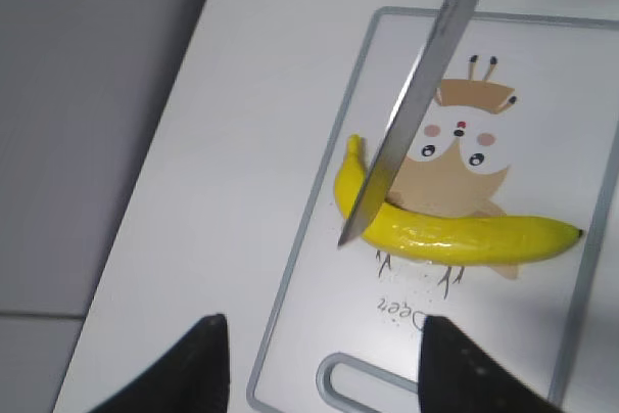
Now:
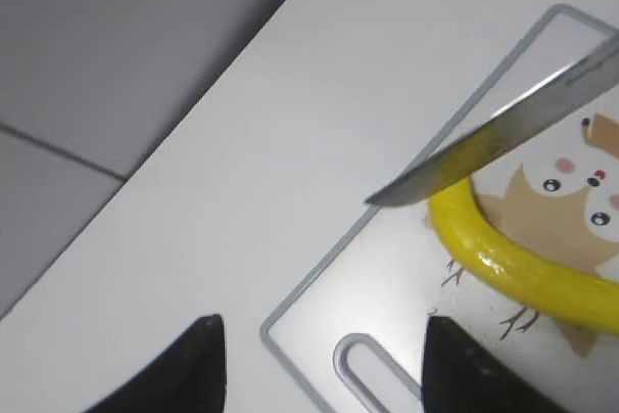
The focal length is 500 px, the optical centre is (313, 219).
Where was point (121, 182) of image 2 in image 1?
[80, 321]
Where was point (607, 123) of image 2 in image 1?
[449, 83]
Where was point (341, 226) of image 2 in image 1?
[279, 267]
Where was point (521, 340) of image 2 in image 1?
[460, 292]
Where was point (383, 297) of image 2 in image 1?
[337, 310]
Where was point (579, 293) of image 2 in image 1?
[480, 225]
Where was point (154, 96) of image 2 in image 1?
[80, 231]
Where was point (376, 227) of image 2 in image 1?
[306, 253]
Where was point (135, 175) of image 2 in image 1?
[91, 308]
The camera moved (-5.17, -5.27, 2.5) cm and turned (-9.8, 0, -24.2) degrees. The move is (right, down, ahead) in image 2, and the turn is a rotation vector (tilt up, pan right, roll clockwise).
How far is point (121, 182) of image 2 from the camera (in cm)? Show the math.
Same point in image 1: (80, 321)
Lens distortion: small
With the camera's turn undone = (80, 321) rotated by (9.8, 0, 24.2) degrees = (77, 133)
Disparity in y = 133 − 182 = -49 px
Pixels from centre = 133 − 219 = -86 px
Depth = (focal length × move down − pixels from centre × move ahead) ÷ disparity = (500 × (-5.27) − (-86) × 2.5) ÷ (-49) = (-2635 − (-215)) ÷ (-49) = -2420 ÷ (-49) = 49.4 cm
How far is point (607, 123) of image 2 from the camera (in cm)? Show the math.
Same point in image 1: (449, 83)
Lens distortion: small
With the camera's turn undone = (449, 83) rotated by (9.8, 0, 24.2) degrees = (521, 62)
Disparity in x = 521 − 607 = -86 px
Pixels from centre = 521 − 313 = 208 px
Depth = (focal length × move right − pixels from centre × move ahead) ÷ disparity = (500 × (-5.17) − 208 × 2.5) ÷ (-86) = (-2585 − 520) ÷ (-86) = -3105 ÷ (-86) = 36.1 cm
